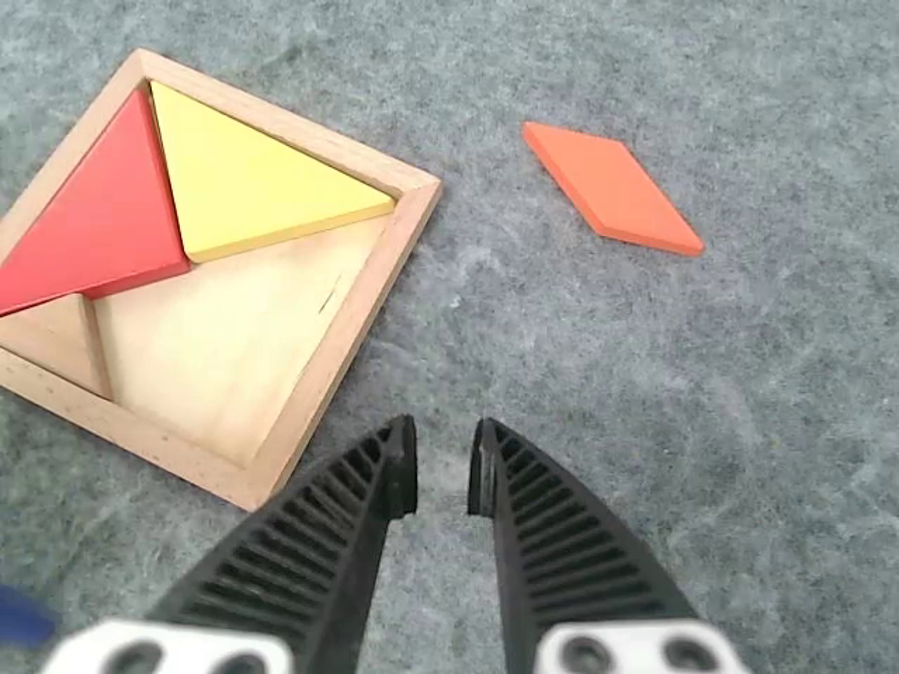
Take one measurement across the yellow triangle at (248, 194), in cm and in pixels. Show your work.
Physical size ≈ 4.6 cm
Edges: (217, 258), (275, 139)
Apparent size = √((275 - 217)² + (258 - 139)²) = 132 px
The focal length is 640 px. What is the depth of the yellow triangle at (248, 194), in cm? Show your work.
Distance from the camera = focal length · physical size / apparent size = 640 · 4.6 / 132 = 22.3 cm
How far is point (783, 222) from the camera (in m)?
0.227
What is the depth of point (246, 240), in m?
0.210
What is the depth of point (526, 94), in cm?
24.0
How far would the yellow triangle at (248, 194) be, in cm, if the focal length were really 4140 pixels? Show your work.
Distance from the camera = focal length · physical size / apparent size = 4140 · 4.6 / 132 = 144.3 cm
